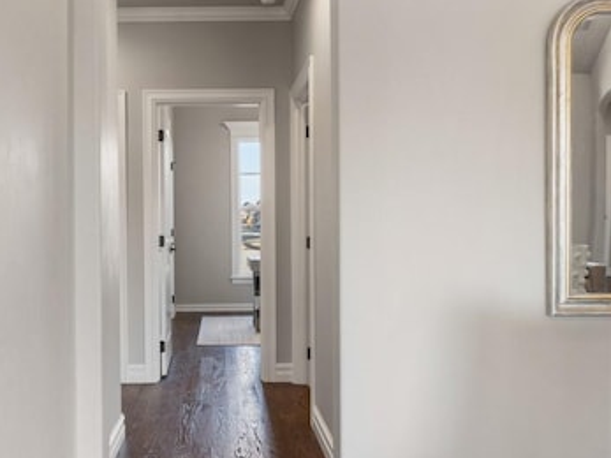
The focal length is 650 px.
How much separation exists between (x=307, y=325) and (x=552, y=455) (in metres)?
2.05

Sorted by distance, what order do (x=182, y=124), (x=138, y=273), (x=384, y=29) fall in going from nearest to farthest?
(x=384, y=29), (x=138, y=273), (x=182, y=124)

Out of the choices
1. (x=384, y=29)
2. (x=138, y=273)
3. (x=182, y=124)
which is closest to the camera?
(x=384, y=29)

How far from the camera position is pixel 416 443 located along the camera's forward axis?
7.84 feet

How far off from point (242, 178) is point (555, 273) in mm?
5296

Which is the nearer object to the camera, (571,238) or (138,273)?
(571,238)

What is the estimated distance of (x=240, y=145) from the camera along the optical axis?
730 centimetres

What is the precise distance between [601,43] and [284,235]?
2.39m

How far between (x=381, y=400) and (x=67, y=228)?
1.25m

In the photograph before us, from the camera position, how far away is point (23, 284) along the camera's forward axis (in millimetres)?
1655

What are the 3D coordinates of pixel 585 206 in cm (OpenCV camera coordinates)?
(96, -8, 243)

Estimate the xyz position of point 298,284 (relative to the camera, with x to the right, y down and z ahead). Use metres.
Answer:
(-0.06, 0.36, 4.30)

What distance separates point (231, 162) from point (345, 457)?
206 inches

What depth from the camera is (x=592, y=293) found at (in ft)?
8.04

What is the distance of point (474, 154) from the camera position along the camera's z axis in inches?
93.8

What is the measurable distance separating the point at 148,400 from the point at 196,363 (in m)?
0.96

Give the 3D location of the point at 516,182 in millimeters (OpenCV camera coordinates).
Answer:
(729, -165, 2405)

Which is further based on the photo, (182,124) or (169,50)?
(182,124)

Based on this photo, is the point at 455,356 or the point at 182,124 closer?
the point at 455,356

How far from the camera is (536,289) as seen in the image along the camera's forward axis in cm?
243

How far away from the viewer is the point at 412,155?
2.36 m

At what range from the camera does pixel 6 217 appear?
1.50 metres

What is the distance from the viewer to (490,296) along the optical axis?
241cm
